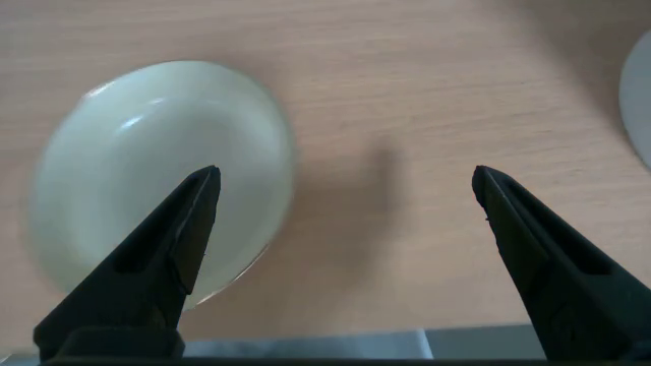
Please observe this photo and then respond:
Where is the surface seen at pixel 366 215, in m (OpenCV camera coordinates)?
(0.023, 0.018, 0.181)

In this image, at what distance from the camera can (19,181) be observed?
206mm

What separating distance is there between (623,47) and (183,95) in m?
0.272

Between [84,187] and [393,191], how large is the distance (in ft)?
0.575

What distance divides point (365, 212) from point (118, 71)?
0.651 feet

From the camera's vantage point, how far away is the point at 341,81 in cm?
21.3

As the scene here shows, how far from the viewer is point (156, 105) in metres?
0.202

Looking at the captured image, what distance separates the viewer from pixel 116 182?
0.195 metres

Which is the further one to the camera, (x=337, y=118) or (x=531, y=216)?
(x=337, y=118)

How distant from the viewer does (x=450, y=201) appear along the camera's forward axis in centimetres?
17.8

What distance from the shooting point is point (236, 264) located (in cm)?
16.2

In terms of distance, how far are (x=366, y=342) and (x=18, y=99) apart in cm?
27.7

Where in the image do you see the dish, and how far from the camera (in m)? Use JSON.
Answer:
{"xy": [153, 174], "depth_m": 0.198}

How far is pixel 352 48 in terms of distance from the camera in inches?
8.74

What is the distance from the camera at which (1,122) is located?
0.725 feet

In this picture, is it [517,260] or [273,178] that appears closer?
[517,260]

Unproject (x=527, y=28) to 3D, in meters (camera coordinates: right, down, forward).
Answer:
(0.132, -0.100, 0.214)
